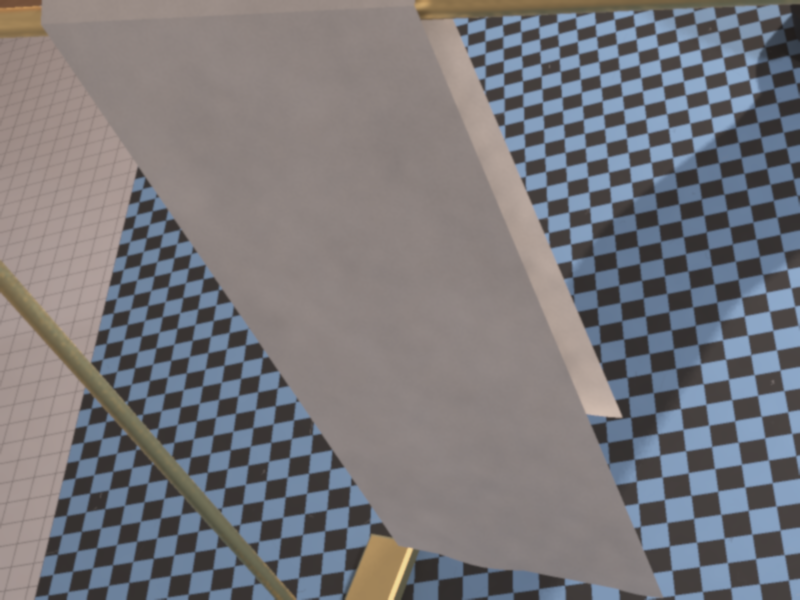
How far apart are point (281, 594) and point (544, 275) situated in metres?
0.341

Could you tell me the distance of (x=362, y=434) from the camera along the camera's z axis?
1.572 ft

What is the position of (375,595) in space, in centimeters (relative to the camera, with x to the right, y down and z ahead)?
(-1.4, 16.8, 75.9)

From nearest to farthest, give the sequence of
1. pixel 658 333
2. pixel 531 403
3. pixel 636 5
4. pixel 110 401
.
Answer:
1. pixel 636 5
2. pixel 531 403
3. pixel 110 401
4. pixel 658 333

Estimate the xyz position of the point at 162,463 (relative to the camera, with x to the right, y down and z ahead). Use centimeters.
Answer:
(-10.4, 7.2, 58.7)

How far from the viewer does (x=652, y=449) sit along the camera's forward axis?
2.524 ft

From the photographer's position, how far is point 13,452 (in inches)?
79.94

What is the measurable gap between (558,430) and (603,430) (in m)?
0.373

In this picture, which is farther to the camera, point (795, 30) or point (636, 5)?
point (795, 30)

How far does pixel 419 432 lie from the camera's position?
0.459 metres

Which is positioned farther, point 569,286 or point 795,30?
point 795,30

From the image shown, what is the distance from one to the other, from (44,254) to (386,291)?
2017 mm

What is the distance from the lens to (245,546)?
64.4 cm

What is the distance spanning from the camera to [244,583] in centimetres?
81.2

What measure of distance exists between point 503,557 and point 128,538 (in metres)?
0.416

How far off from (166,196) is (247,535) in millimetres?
470

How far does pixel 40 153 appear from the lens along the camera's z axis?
8.270 feet

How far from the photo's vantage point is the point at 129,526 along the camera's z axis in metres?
0.873

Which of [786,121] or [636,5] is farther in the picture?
[786,121]

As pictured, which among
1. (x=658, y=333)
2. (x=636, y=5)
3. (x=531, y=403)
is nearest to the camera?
(x=636, y=5)

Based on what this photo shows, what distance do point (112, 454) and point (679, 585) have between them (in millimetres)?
408

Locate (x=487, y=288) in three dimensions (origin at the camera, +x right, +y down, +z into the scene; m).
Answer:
(0.025, -0.003, 0.377)

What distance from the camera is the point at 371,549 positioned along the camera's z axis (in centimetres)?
78.0
